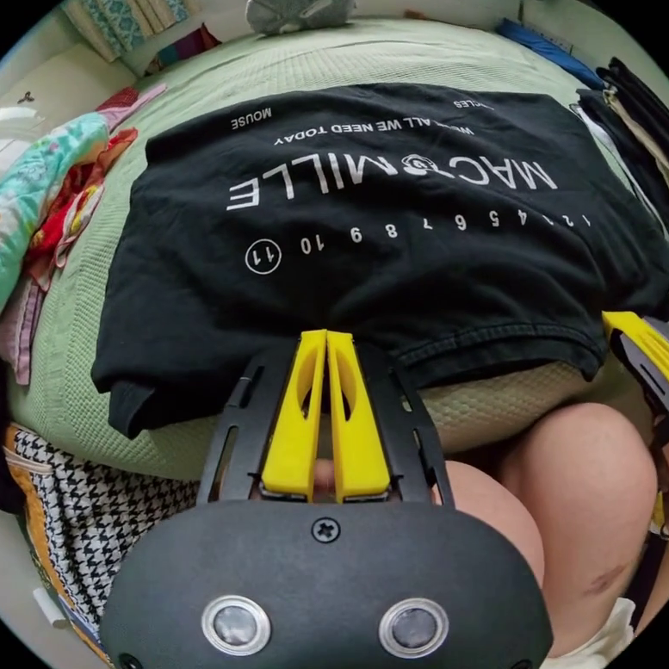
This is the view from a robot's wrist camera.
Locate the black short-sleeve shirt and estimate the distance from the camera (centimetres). x=397, y=272, 15 centimetres
